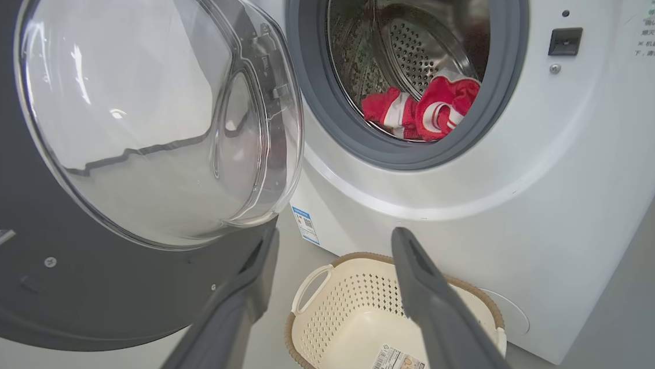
- 3D distance between point (591, 181) and point (470, 8): 0.441 m
- depth separation point (414, 356) to the basket seen at (361, 323): 0.073 m
- camera depth of point (470, 8): 0.539 m
- point (576, 130)-to-point (409, 41) depth gap: 0.381 m
- the basket seen at (361, 323) → point (576, 130) length: 0.450 m
